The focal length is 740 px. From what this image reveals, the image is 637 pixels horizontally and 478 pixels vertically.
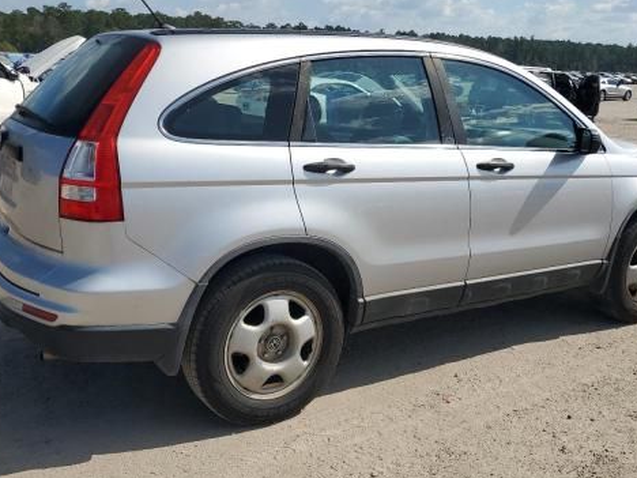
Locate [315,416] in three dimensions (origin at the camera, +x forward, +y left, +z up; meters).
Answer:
(3.70, 0.02, -0.88)

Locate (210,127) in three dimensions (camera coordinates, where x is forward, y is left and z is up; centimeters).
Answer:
(327, 48, 49)

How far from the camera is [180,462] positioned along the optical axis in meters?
3.26

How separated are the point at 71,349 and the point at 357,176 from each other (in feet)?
4.93

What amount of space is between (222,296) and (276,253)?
345 mm

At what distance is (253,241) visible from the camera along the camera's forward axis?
10.8 feet

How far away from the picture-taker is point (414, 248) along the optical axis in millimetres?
3834

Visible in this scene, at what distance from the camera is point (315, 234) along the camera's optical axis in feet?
11.3

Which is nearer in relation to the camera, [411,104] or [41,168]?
[41,168]

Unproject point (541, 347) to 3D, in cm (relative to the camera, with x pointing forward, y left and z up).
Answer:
(464, -139, -68)

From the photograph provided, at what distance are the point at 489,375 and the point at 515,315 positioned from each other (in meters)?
1.14

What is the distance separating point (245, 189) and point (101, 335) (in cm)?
86

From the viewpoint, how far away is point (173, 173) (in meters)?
3.11

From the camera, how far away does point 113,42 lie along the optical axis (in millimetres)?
3517

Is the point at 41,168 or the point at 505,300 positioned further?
the point at 505,300

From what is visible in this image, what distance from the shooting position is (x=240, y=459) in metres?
3.29

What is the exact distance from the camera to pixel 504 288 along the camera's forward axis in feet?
14.1

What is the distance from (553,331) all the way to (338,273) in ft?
6.46

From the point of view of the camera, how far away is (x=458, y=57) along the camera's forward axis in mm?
4120

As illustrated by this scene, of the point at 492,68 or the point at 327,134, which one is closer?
the point at 327,134

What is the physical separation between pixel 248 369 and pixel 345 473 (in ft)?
2.09
